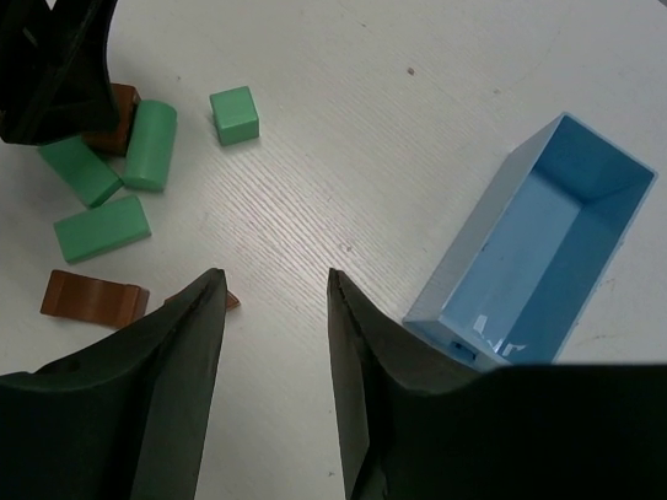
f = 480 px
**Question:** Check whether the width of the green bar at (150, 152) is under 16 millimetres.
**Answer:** no

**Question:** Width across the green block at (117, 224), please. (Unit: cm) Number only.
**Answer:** 3.1

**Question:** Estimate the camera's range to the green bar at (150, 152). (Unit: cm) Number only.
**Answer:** 33.9

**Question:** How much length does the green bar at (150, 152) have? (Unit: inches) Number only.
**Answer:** 2.5

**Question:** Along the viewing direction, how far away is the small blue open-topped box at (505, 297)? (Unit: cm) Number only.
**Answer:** 35.9

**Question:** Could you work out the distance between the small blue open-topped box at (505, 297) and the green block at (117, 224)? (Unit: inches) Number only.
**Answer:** 11.4

